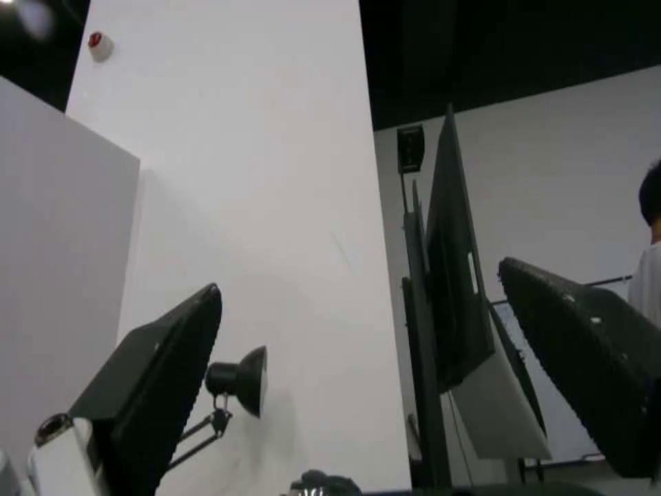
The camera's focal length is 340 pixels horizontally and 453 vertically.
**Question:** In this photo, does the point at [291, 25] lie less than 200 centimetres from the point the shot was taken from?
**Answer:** yes

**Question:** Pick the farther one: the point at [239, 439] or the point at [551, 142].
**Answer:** the point at [551, 142]

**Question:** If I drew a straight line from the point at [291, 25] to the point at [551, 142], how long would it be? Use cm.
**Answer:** 284.7 centimetres

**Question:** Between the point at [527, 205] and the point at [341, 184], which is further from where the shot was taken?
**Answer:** the point at [527, 205]

